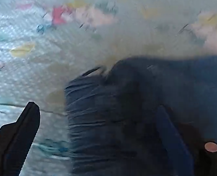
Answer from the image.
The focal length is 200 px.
How far is the surface at 135,29 beyond the surface at 60,98 as seen from the camera, in centimetres? Answer in JSON. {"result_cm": 8.4}
please estimate depth for the surface at 179,35
Use centimetres. Answer in JSON. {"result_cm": 29.1}
Need depth of the surface at 132,28 from the camera. Use centimetres. Answer in JSON. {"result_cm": 29.6}
